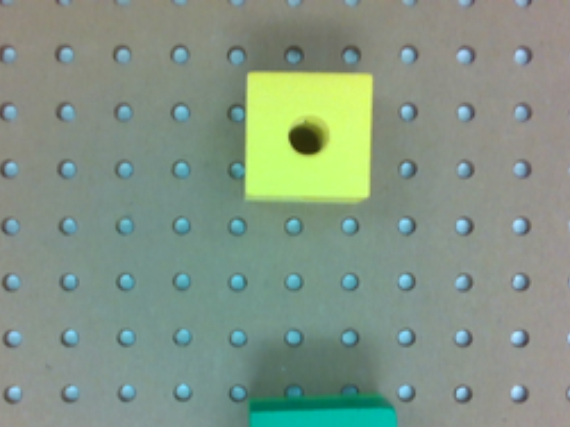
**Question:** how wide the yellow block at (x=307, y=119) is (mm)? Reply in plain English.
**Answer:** The span of the yellow block at (x=307, y=119) from edge to edge is 49 millimeters.

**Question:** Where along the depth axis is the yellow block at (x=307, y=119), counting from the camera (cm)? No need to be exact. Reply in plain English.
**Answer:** Seen from the camera, the yellow block at (x=307, y=119) lies at a depth of 29 centimeters.

